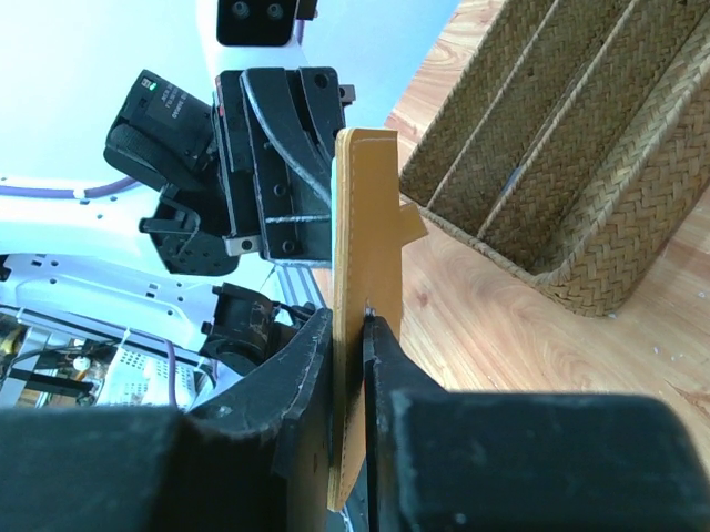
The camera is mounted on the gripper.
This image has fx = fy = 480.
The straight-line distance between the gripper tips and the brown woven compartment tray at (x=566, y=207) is 27.4 centimetres.
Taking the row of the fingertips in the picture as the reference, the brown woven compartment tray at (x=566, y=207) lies above it.
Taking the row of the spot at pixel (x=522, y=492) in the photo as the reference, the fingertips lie above it.
